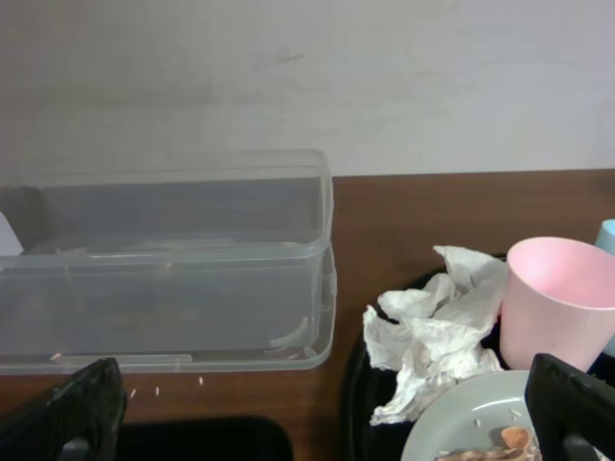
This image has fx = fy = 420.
The distance from the gripper fingertips to the white tissue @ (426,346) is what?
Options: 21 centimetres | 13 centimetres | 8 centimetres | 33 centimetres
Answer: 21 centimetres
How far should you strafe to line up with the pink cup @ (574,288)?
Options: left by 18 centimetres | right by 18 centimetres
Answer: right by 18 centimetres
Tell the distance of the fingers tips to the plate @ (486,401).
Options: 22 centimetres | 38 centimetres
Answer: 22 centimetres
